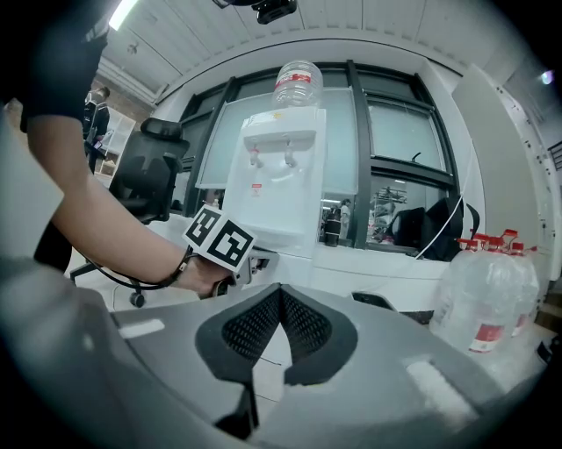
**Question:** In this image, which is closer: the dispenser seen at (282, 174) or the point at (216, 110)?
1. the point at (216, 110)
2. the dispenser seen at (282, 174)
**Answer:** 2

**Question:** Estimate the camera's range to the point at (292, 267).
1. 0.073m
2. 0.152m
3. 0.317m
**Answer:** 3

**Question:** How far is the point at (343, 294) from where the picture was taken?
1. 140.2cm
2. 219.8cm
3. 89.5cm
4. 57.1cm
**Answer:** 4

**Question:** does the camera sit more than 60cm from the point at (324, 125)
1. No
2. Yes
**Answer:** 1

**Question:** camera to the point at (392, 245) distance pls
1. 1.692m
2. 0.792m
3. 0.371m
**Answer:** 2

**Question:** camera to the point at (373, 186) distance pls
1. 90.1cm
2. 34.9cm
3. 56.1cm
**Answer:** 1

